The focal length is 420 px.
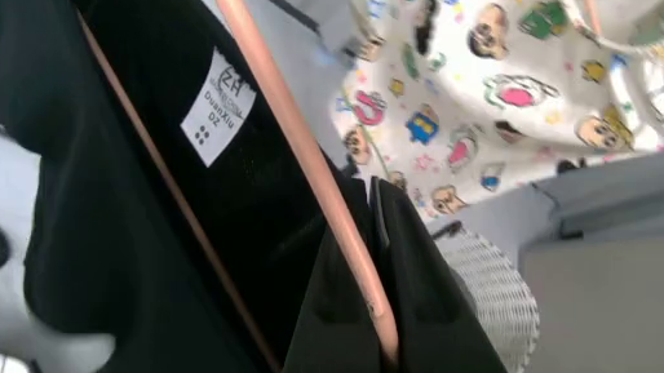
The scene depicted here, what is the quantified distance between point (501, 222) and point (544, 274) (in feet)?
0.808

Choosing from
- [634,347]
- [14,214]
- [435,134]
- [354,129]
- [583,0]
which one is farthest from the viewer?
[634,347]

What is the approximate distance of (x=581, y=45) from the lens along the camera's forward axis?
0.354 m

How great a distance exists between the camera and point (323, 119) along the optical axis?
135.3 cm

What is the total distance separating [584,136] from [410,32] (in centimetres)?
20.8

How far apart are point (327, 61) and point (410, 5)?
0.996 meters

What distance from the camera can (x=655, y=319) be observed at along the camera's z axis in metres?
1.176

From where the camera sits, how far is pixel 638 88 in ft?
1.100

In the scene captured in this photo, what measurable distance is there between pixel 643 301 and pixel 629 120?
1.188 metres

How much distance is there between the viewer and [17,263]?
2.736 feet

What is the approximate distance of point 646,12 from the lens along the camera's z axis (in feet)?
1.119

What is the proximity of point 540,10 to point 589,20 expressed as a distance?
4.0 cm

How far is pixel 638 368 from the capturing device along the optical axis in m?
1.149

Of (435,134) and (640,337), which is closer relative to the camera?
(435,134)

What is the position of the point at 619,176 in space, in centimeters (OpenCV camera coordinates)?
(113.4, -4.1, 162.7)

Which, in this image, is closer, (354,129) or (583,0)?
(583,0)

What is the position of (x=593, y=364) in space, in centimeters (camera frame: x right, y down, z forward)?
(80.5, 54.8, 124.2)

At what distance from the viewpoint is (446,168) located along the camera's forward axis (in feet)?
1.586

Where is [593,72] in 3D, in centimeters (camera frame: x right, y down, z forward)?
(22.1, -9.6, 35.3)

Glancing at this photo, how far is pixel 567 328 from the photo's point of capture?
1.354 m

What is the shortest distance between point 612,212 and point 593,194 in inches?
5.10

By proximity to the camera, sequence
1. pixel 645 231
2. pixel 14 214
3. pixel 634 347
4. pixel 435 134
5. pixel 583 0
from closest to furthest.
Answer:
pixel 583 0
pixel 435 134
pixel 14 214
pixel 634 347
pixel 645 231

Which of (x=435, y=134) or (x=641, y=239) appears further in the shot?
(x=641, y=239)
